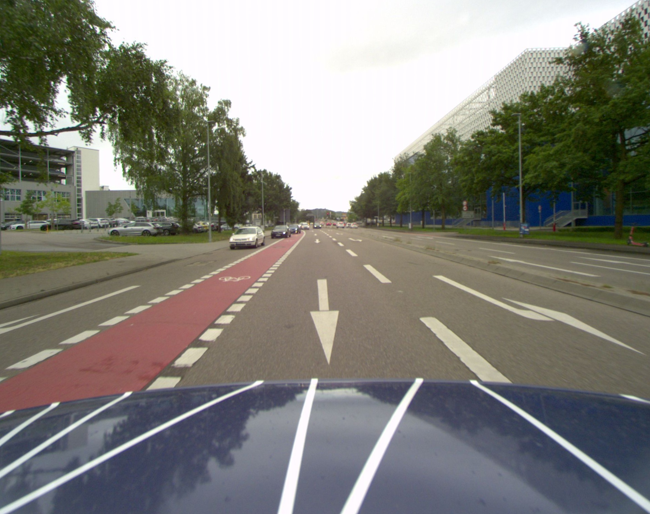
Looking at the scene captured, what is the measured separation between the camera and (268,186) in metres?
65.1

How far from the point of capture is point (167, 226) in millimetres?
31900

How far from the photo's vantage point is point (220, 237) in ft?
98.9

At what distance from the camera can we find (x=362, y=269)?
10.6 m

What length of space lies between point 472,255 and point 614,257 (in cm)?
607

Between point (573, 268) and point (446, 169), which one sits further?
point (446, 169)

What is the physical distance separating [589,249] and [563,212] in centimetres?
4268

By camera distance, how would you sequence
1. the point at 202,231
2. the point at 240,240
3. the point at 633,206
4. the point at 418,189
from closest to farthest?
the point at 240,240
the point at 202,231
the point at 418,189
the point at 633,206

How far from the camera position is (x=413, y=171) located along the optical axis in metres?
57.7

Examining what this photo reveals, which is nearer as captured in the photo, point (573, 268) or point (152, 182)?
point (573, 268)

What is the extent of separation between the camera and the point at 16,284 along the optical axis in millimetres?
8517

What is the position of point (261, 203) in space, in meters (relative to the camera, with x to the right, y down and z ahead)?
(-13.58, -11.37, 64.28)

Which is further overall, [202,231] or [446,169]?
[446,169]

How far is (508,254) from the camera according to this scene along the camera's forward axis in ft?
48.3

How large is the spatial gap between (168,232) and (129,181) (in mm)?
8910

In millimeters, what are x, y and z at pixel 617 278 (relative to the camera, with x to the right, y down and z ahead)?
(7782, 538, 8688)

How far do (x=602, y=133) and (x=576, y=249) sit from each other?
922 centimetres

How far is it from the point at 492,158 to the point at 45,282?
109 feet

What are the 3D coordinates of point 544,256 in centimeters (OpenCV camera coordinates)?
(971, -8, 1424)

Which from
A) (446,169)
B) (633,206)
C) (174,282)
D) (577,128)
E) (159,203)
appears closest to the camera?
(174,282)

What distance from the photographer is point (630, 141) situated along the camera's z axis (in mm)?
20408

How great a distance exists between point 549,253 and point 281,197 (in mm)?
57317

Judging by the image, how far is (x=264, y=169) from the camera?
67.7 meters
